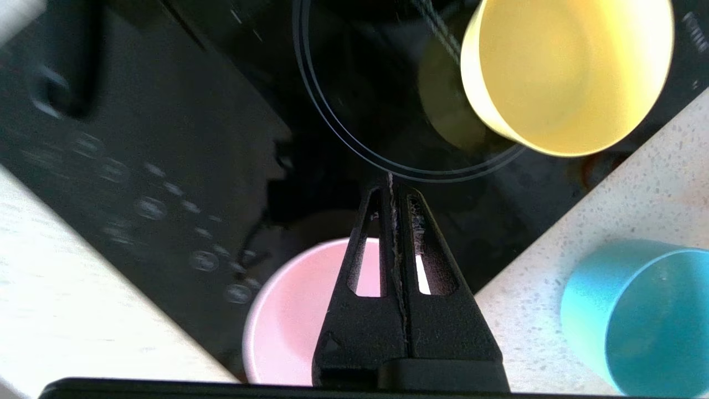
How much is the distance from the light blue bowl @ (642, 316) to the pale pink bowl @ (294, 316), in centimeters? 27.3 centimeters
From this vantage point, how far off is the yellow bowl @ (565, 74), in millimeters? 234 millimeters
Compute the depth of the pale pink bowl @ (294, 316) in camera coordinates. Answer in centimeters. 24.9 centimeters
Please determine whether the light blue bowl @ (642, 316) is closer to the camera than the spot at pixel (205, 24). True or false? false
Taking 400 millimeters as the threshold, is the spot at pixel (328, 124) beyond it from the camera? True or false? false
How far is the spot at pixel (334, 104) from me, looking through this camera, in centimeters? 23.0 centimeters
